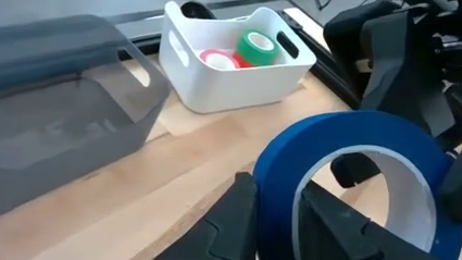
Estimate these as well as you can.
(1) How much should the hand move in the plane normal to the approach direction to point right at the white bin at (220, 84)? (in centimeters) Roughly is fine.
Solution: left by 4 cm, down by 5 cm
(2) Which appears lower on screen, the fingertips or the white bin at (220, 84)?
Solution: the fingertips
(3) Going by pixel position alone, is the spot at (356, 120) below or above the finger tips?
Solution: above
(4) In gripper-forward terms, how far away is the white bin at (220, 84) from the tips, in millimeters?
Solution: approximately 358 mm
